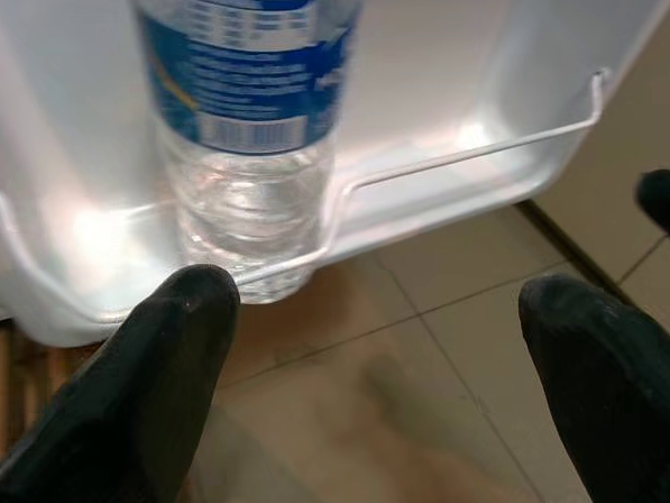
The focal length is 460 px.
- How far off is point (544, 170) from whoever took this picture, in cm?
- From where the picture was taken, point (544, 170) is about 30.5 cm away.
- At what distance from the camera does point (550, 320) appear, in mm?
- Point (550, 320) lies at roughly 84 mm from the camera.
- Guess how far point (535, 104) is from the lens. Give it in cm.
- The distance from the camera to point (535, 104) is 29.1 cm.
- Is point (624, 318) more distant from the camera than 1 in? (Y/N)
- Y
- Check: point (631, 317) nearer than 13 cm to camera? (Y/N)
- Y
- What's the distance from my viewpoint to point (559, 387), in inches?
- The distance between the lens and point (559, 387) is 3.3 in.
